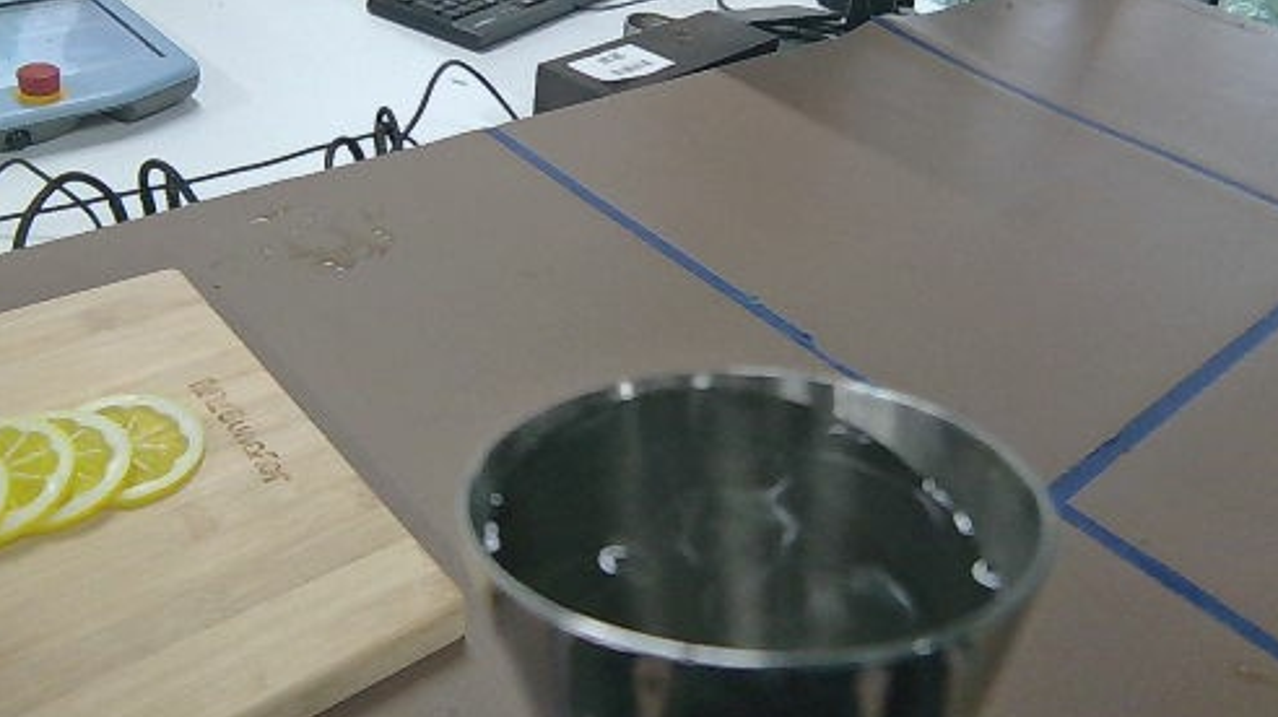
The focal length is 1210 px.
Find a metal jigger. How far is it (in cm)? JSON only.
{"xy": [762, 580], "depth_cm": 12.7}
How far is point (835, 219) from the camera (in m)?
0.703
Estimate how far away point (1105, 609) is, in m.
0.456
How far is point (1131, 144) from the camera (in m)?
0.855
